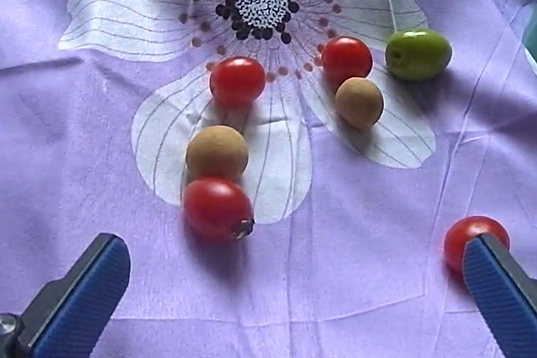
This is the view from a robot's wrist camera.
- If the screen darkens row by row starting at the bottom, which of the green fruit at <418, 54> or the tomato at <218, 211> goes dark first?
1) the tomato
2) the green fruit
- 1) the tomato
- If the picture were mirrored horizontally, on which side of the tomato at <218, 211> would the green fruit at <418, 54> show up, left or right?
1) left
2) right
- 1) left
- Always grabbing the rightmost remaining item in view, which of the green fruit at <418, 54> or the tomato at <218, 211> gets picked second?
1) the tomato
2) the green fruit
- 1) the tomato
- Towing the green fruit at <418, 54> and the tomato at <218, 211> away from the lens together, is the green fruit at <418, 54> the trailing one?
1) yes
2) no
- 2) no
- If the tomato at <218, 211> were moved to exactly where the green fruit at <418, 54> is, would it look bigger in the photo?
1) yes
2) no
- 2) no
